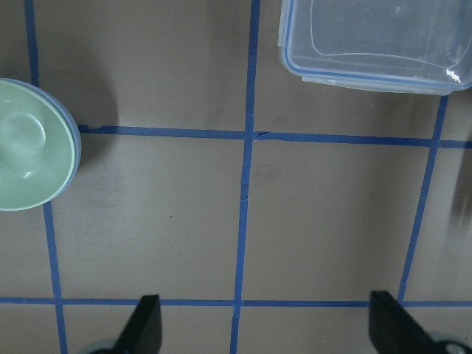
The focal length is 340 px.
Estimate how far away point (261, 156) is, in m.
0.425
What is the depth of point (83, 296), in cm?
47.0
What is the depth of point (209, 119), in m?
0.409
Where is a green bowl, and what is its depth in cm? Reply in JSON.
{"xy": [40, 138], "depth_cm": 39.8}
